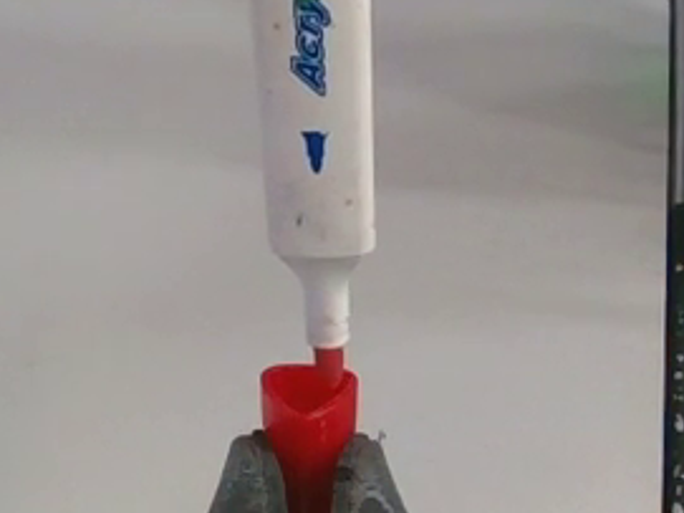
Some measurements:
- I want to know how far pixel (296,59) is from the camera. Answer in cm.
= 11.9
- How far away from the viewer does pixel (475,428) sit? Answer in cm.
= 38.8
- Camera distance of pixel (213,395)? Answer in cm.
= 39.0
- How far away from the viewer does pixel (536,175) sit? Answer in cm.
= 45.1
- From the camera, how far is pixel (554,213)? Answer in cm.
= 44.1
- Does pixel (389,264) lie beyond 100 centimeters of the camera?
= nope
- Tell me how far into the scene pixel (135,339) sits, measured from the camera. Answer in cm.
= 40.0
